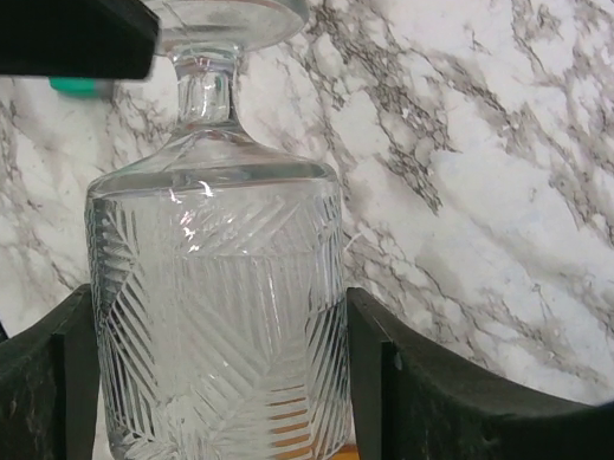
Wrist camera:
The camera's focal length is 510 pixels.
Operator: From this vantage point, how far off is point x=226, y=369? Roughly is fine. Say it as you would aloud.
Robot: eleven centimetres
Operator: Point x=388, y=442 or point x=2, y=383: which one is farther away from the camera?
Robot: point x=388, y=442
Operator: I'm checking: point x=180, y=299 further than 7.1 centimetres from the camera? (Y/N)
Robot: Y
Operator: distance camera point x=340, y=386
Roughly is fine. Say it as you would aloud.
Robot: thirteen centimetres
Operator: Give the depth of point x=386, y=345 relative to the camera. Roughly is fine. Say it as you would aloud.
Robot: ten centimetres
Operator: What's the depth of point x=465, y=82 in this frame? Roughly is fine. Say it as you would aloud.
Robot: forty-six centimetres
